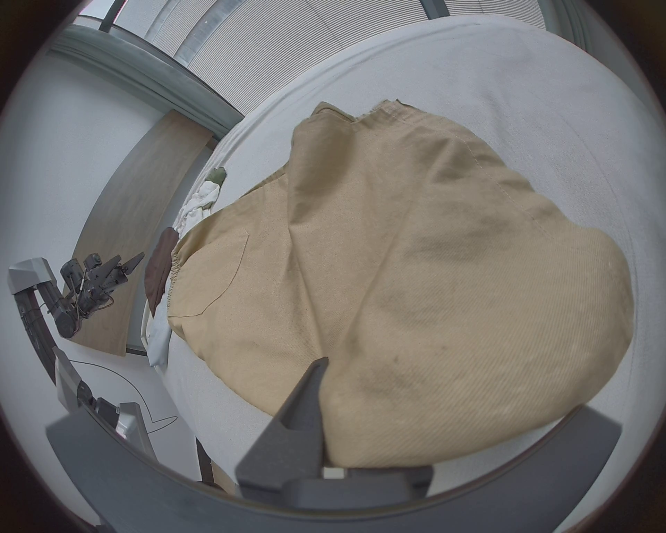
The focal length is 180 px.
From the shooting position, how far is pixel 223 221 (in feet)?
0.882

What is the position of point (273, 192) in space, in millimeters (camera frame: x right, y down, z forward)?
(-80, -104, 230)

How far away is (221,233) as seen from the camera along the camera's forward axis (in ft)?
0.866

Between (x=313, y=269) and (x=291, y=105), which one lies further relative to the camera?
(x=291, y=105)

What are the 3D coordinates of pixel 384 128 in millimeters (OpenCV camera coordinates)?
(57, -150, 160)

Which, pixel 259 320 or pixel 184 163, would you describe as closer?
pixel 259 320

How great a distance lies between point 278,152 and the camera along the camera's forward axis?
0.903 feet

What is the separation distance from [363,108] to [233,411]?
391mm

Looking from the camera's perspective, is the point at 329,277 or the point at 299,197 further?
the point at 299,197

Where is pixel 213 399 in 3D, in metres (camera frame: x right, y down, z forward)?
(-0.152, 0.169, 0.171)

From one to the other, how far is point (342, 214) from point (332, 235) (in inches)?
0.85

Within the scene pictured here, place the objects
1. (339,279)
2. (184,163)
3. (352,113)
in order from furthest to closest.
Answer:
(184,163) → (352,113) → (339,279)

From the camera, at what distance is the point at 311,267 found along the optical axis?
0.454 ft

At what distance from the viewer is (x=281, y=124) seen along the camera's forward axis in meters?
0.335

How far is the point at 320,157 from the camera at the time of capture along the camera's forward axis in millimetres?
158

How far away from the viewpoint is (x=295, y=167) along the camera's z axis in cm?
15.9

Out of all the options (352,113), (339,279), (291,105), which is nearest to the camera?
(339,279)

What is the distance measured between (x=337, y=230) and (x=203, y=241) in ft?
0.785

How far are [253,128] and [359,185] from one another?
592 millimetres

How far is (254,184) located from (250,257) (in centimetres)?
16.2

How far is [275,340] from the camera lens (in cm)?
13.7

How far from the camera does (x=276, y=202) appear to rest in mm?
218

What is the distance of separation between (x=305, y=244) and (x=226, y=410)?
0.680 feet
